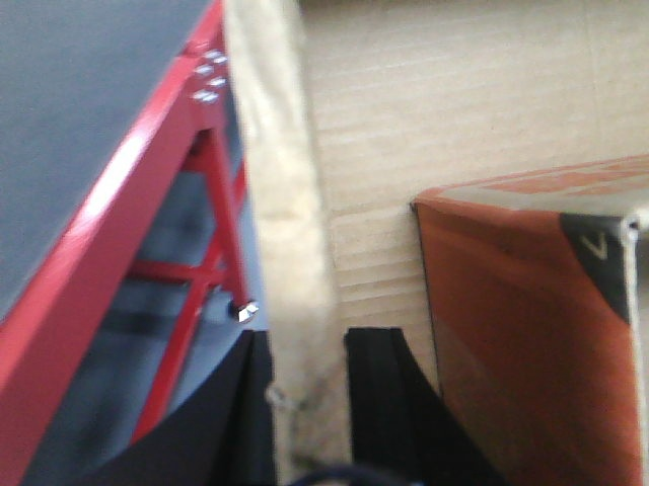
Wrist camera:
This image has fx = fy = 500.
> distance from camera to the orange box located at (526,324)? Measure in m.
0.148
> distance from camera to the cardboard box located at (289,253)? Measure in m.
0.078
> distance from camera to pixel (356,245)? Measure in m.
0.249
